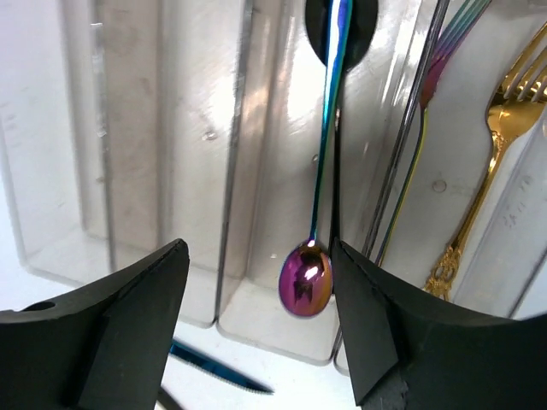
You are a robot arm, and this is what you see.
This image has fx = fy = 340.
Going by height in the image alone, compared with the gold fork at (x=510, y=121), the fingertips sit lower.
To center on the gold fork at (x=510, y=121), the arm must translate right.
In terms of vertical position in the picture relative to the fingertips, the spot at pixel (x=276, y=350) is further down.
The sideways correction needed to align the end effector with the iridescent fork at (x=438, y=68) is 98 mm to the right.
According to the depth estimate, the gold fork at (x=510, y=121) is 185 mm from the camera.
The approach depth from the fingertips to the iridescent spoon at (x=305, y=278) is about 25 mm.
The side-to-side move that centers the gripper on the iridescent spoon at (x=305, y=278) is 28 mm to the right.
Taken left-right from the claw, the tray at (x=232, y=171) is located 24 mm to the left.
